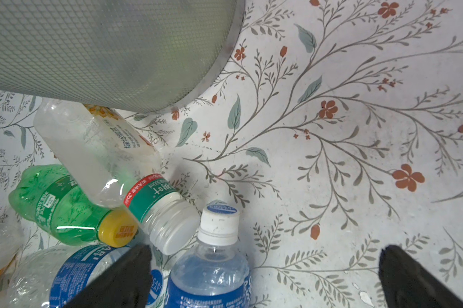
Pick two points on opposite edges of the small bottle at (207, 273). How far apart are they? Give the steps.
Actual span ≈ 5.9 cm
Edge pixels: (171, 269), (250, 279)
Apparent span = √((250 − 171)² + (279 − 269)²) = 80 px
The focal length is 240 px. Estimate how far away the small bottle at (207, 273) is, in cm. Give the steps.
Distance = focal length × actual span / apparent span = 240 × 5.9 / 80 = 17.7 cm
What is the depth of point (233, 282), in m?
0.172
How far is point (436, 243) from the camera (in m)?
0.163
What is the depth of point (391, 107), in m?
0.186
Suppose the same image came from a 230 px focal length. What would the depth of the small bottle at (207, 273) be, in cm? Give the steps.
Distance = focal length × actual span / apparent span = 230 × 5.9 / 80 = 17.0 cm
